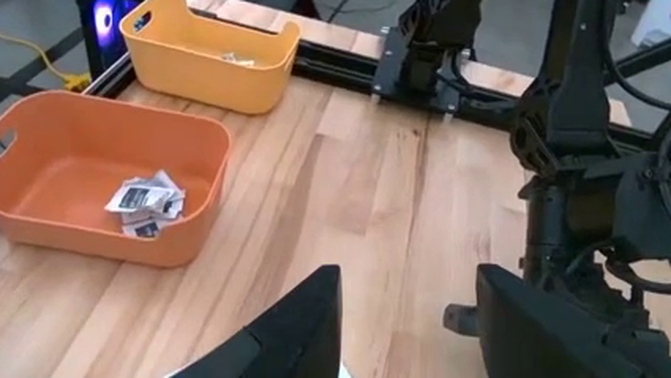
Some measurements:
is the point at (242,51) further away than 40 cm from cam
Yes
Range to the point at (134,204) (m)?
Depth: 0.497 m.
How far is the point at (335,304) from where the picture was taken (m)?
About 0.090 m from the camera.
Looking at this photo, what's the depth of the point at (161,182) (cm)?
The camera is 53.6 cm from the point at (161,182).
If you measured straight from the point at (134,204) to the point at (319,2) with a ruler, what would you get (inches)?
Roughly 102.2 in in a straight line.
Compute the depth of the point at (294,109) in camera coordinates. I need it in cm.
It's about 68.7 cm away.
